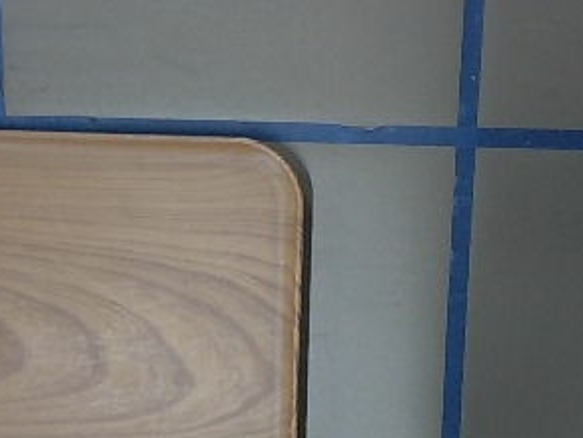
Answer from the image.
- Please report the distance between the lens and the point at [46, 319]. I need it in centimetres.
- 49.5 cm
- What is the direct line distance between the point at [154, 55] and the point at [66, 257]? I need it in centimetres.
- 11.4 cm
- Estimate the camera's range to the tray at [16, 337]. I need it in centimetres.
- 49.7 cm
- what is distance of the point at [462, 289] to the camera
I need it in centimetres.
- 47.1 cm
- Tell me the distance from the viewpoint to the point at [248, 345]. I need it in centimetres.
- 48.5 cm
